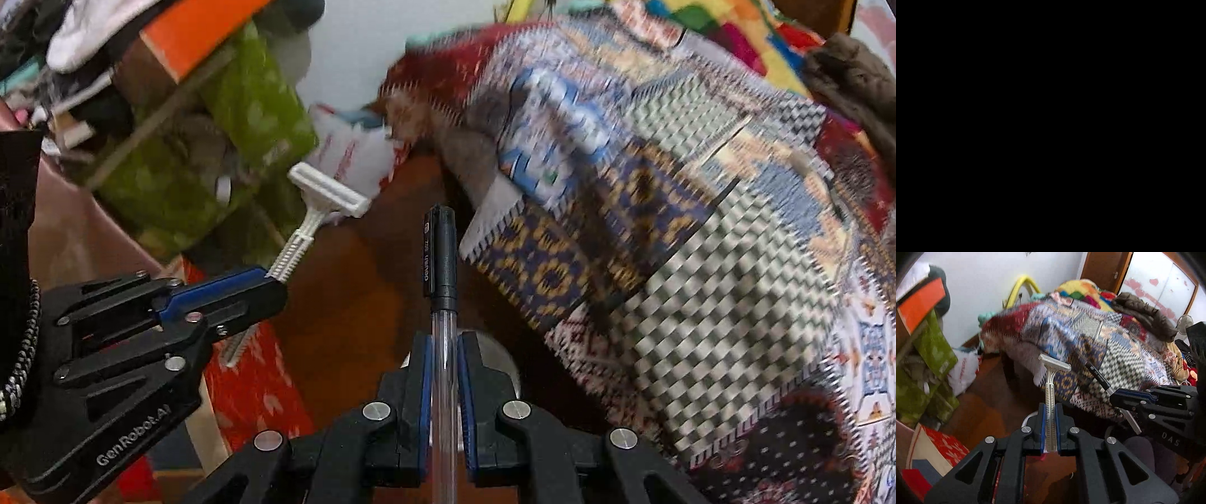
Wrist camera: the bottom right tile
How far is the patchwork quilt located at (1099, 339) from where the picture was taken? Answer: About 43.0 cm.
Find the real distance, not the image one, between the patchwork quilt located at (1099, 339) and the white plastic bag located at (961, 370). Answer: Looks like 79.8 cm.
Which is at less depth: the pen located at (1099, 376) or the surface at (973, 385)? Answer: The closer one is the pen located at (1099, 376).
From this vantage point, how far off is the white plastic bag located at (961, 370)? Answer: I'd estimate 61.0 cm.
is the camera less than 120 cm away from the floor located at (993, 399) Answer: yes
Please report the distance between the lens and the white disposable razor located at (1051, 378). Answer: 14.0 cm from the camera.
